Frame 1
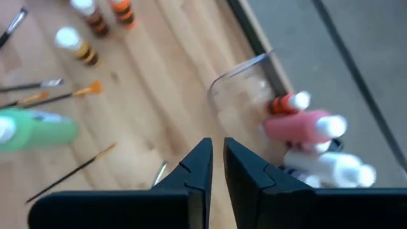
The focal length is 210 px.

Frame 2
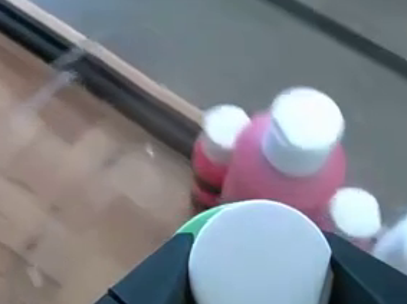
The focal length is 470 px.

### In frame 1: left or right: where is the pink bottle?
right

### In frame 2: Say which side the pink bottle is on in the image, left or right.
right

